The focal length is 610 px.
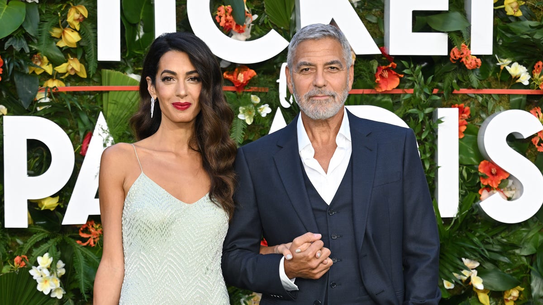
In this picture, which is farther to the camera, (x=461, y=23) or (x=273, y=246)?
(x=461, y=23)

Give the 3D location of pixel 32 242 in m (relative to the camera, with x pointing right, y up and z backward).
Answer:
(-1.42, -0.54, -3.62)

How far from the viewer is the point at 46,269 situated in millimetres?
3559

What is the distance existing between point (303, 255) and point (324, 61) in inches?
30.5

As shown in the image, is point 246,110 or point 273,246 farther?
point 246,110

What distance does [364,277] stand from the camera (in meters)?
2.23

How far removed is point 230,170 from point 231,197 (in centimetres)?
14

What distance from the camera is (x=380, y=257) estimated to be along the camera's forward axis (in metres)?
2.26

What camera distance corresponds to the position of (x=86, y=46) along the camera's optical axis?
3.73m

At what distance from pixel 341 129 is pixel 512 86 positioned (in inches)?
80.2

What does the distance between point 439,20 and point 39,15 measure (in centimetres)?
245

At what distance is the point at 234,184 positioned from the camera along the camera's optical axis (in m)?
2.52

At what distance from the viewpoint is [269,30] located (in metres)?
3.86

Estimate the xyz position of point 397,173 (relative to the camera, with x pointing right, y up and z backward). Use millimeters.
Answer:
(479, -79, -2312)

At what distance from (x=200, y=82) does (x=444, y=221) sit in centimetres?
208

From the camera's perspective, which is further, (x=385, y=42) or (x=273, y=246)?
(x=385, y=42)

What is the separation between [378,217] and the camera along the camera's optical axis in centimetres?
228

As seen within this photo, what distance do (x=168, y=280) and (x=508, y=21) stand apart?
2.84 m

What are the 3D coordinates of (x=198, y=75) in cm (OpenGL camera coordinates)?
(-30, 32, -250)

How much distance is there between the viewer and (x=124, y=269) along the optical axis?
7.85ft

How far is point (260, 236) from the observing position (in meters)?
2.49
